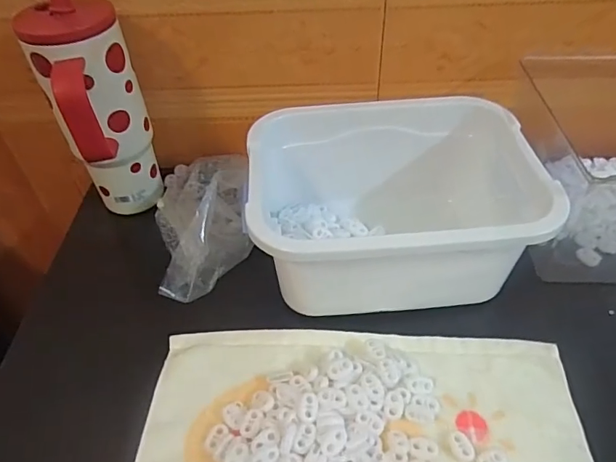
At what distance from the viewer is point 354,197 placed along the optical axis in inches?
20.97

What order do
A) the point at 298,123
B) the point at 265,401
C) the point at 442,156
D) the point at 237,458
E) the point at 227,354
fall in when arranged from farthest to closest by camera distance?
the point at 442,156, the point at 298,123, the point at 227,354, the point at 265,401, the point at 237,458

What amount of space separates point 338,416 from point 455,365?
0.113 metres

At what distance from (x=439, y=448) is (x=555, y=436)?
90mm

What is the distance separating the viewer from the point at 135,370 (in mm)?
507

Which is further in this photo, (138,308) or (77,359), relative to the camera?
(138,308)

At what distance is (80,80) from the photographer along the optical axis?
390 millimetres

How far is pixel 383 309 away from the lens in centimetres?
44.2

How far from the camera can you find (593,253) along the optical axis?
0.470 m

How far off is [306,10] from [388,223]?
24.7 centimetres

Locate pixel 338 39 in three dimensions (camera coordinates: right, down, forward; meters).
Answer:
(0.032, -0.202, 0.491)

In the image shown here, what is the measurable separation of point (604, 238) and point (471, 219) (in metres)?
0.133

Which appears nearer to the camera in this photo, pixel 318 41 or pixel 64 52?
pixel 64 52

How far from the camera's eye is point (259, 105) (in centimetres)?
54.5

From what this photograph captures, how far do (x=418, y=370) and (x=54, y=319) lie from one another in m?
0.337

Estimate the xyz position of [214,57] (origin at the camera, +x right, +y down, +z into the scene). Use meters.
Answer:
(-0.100, -0.186, 0.497)

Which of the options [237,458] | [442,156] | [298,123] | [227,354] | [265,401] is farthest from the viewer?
[442,156]

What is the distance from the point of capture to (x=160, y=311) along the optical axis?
0.551 meters

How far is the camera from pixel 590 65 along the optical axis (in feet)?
1.641

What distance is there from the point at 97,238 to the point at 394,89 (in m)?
0.372

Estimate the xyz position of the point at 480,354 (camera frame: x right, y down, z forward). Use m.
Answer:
(0.149, 0.107, 0.401)

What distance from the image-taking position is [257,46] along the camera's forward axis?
1.617 ft

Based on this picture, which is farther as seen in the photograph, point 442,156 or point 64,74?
point 442,156
